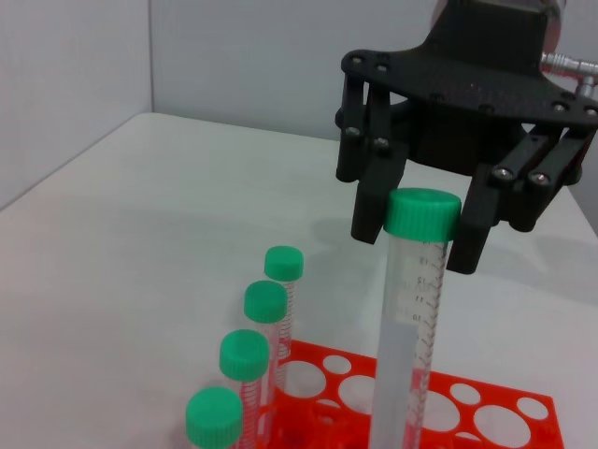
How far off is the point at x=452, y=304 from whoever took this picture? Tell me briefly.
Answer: 18.4 inches from the camera.
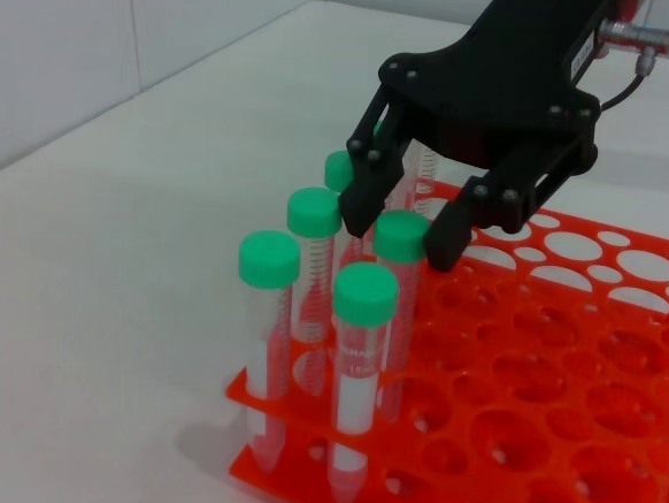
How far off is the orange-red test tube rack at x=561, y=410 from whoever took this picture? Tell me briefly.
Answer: 10.4 inches from the camera.
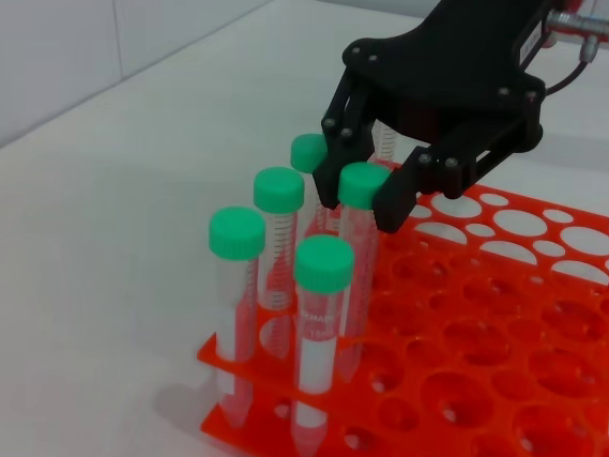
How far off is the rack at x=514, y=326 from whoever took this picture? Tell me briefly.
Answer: 11.6 inches from the camera.
